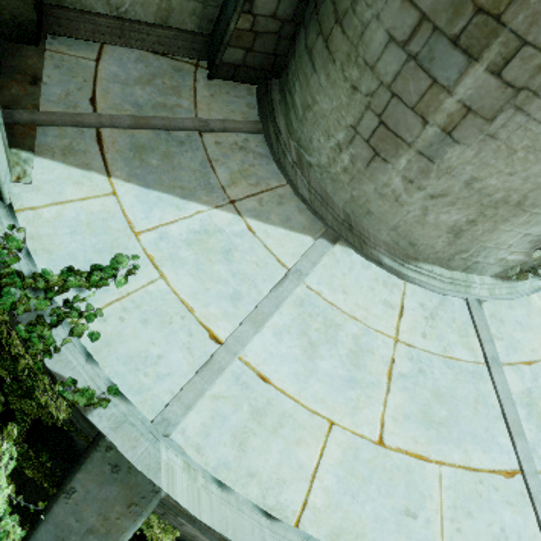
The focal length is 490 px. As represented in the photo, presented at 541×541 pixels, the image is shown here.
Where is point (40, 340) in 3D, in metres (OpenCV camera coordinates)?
(-2.34, 0.72, 4.83)

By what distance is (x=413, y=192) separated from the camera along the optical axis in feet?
20.6

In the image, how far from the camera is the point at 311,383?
19.2 feet

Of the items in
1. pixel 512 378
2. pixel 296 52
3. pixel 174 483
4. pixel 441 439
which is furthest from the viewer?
pixel 296 52

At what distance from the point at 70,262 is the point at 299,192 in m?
3.35

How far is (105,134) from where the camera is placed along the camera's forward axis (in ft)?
21.9

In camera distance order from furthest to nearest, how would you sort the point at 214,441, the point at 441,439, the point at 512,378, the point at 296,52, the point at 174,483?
the point at 296,52 → the point at 512,378 → the point at 441,439 → the point at 214,441 → the point at 174,483

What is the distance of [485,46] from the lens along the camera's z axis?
483 cm

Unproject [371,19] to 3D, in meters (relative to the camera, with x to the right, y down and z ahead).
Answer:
(1.10, -2.77, 5.61)

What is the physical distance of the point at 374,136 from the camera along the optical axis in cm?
616

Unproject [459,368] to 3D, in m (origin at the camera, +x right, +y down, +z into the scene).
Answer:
(2.55, 1.34, 6.65)

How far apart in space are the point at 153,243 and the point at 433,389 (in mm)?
4069

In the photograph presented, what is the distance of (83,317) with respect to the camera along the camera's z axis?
502 cm

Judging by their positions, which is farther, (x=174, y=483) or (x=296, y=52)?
(x=296, y=52)

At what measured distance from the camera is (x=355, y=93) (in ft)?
20.0

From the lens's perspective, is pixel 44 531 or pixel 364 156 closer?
pixel 44 531

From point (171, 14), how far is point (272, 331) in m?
5.18

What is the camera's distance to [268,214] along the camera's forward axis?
691cm

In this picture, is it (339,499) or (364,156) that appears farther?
(364,156)

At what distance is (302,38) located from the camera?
709cm

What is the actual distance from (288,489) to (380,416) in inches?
58.8

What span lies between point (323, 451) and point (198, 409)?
1.51 m

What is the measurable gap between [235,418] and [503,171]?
13.3 ft
